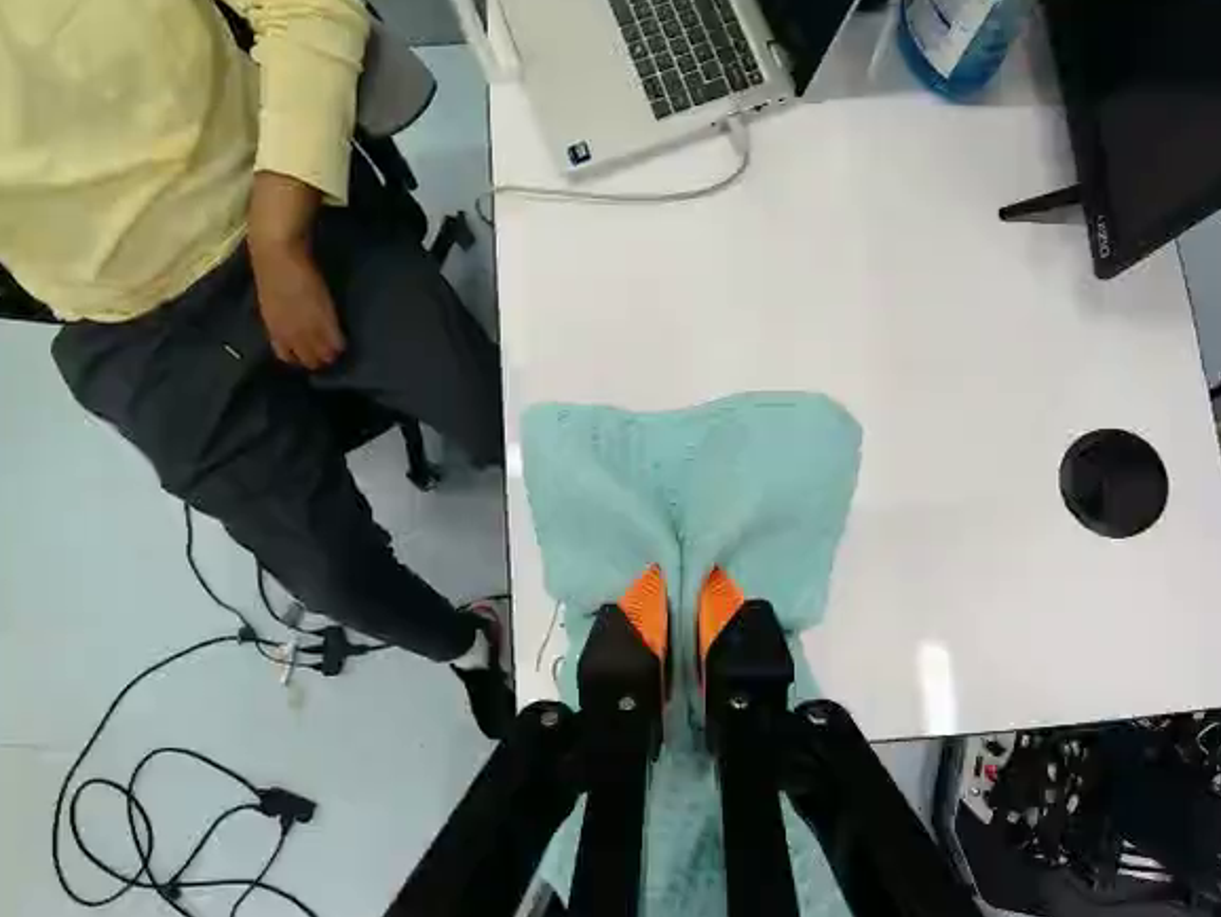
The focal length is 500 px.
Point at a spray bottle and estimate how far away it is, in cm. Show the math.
Pixel: (960, 20)
Edge pixels: (898, 34), (1019, 34)
Size in pixels = 1019 - 898 = 121 px
Physical size: about 9.9 cm
Depth = focal length * physical size / size in pixels = 500 * 9.9 / 121 = 40.9 cm
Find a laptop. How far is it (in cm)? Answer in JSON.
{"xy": [670, 45], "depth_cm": 44.7}
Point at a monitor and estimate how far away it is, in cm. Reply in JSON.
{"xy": [1200, 96], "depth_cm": 29.2}
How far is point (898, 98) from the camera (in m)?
0.451
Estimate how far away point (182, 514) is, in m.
1.238
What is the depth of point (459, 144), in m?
1.300
